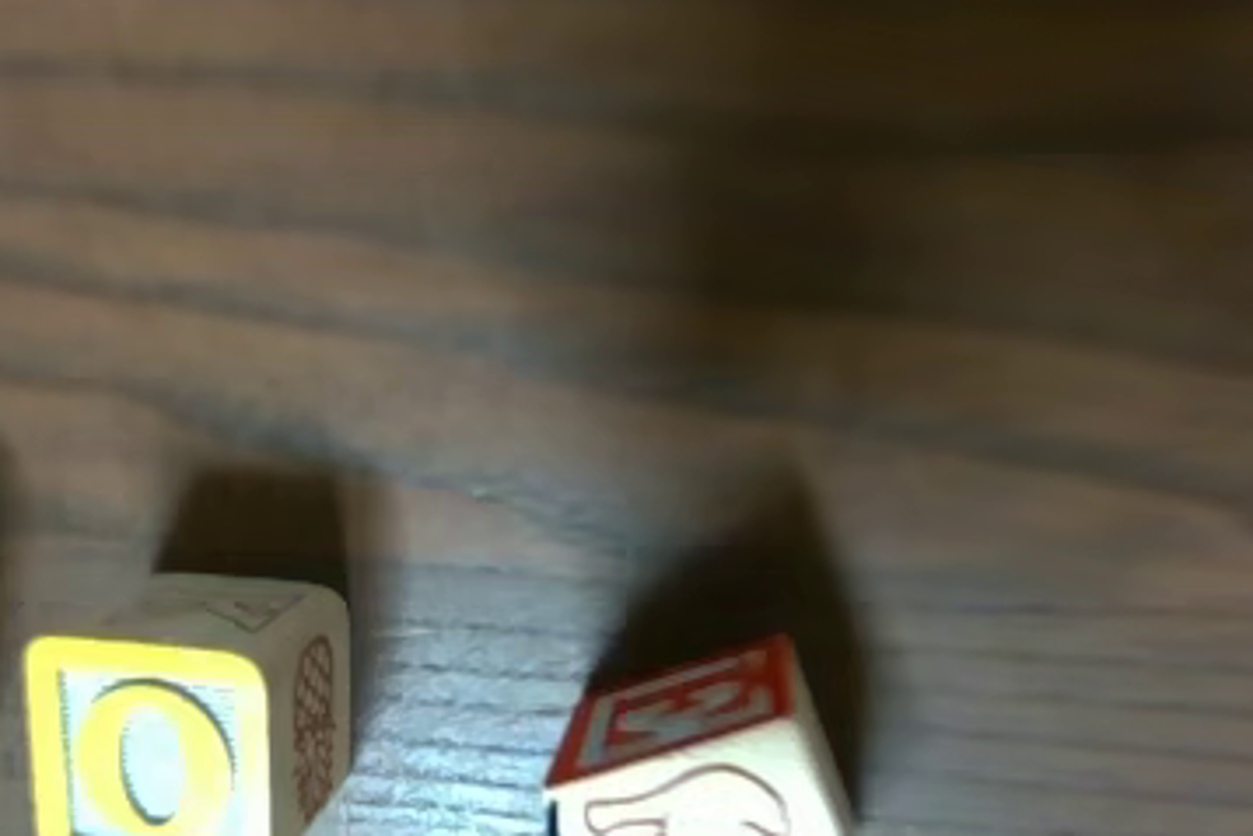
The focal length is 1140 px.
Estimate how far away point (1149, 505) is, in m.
0.133
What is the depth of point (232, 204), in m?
0.147
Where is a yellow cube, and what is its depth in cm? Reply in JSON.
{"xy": [183, 701], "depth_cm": 12.9}
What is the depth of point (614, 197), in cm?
13.8
